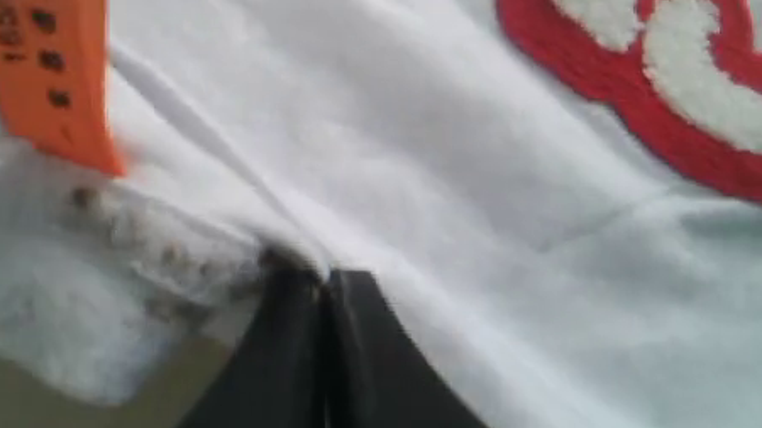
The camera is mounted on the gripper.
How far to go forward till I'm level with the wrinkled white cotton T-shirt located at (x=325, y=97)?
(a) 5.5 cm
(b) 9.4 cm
(a) 5.5 cm
